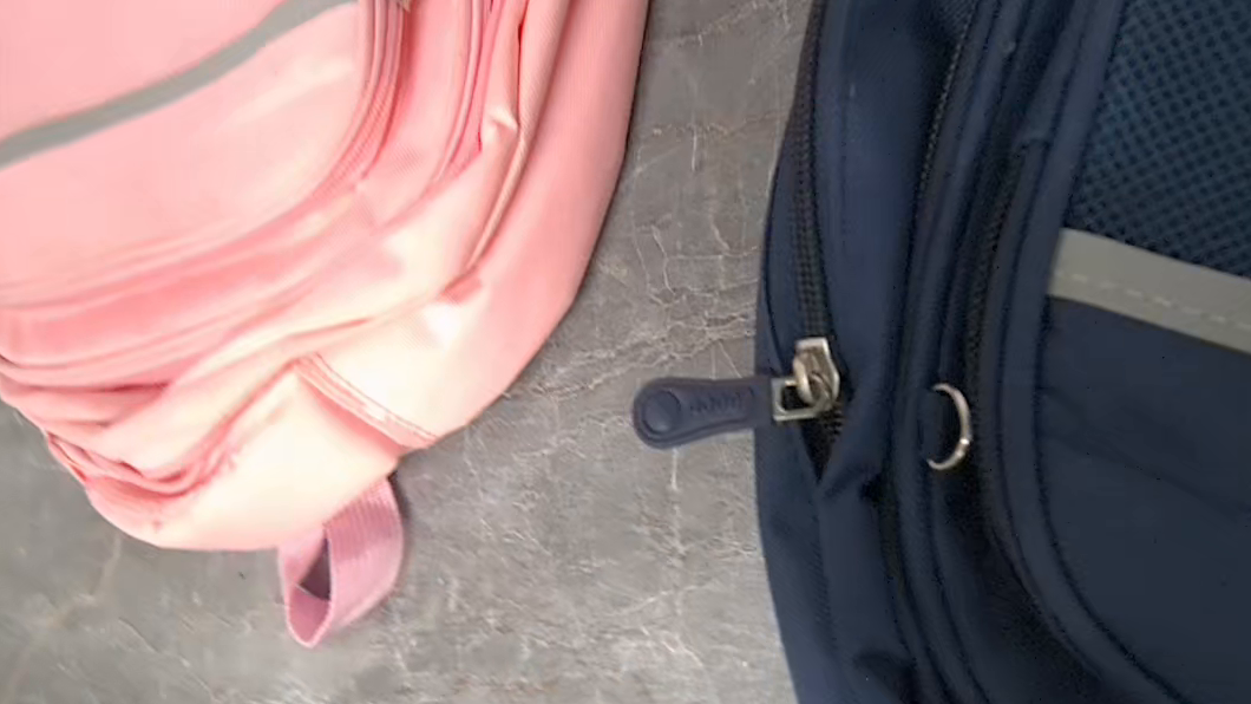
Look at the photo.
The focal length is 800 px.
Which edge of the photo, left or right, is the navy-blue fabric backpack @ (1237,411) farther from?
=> Left.
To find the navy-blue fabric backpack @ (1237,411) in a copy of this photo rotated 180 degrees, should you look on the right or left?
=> Left.
